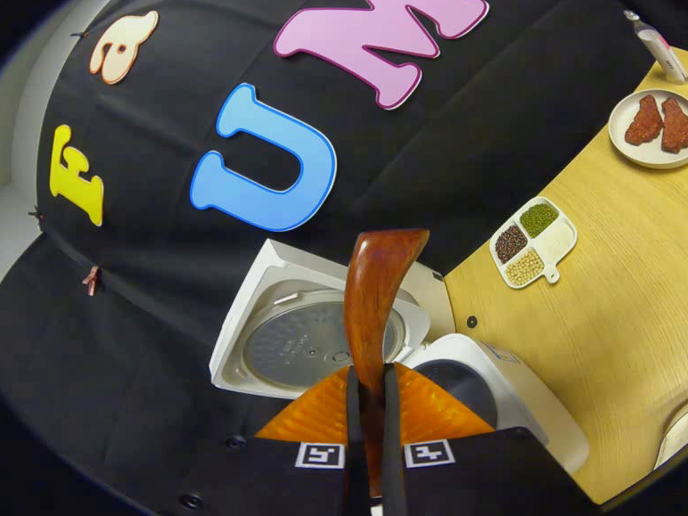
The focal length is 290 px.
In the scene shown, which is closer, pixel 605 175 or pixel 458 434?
pixel 458 434

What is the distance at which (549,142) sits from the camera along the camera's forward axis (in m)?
0.433

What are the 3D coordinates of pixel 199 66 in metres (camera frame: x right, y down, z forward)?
(-0.312, -0.429, 0.396)

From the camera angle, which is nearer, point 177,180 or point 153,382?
point 177,180

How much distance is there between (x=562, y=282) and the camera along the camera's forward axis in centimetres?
34.1

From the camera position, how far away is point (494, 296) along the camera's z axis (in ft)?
1.535

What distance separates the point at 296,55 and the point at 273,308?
48.6 centimetres

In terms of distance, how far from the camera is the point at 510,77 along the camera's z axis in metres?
0.365

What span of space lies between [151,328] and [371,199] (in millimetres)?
864

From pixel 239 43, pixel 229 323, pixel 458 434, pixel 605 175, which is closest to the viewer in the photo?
pixel 458 434

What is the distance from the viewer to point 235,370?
282mm

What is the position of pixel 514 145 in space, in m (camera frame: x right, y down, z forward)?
(0.339, -0.252, 0.456)

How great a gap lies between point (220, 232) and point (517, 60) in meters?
0.790

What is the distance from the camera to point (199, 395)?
0.857 m

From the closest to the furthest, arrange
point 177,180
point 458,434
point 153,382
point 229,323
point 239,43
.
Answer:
1. point 458,434
2. point 229,323
3. point 239,43
4. point 177,180
5. point 153,382

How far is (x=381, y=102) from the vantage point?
1.441ft

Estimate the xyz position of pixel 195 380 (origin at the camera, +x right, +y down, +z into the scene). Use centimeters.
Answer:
(-57.4, 53.5, 89.1)

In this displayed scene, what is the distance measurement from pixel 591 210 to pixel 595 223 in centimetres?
2.9

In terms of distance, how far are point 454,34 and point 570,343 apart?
23.96 inches

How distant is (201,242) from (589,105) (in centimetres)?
100.6

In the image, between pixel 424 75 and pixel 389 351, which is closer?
pixel 389 351

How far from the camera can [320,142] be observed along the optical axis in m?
0.500

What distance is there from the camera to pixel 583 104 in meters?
0.353
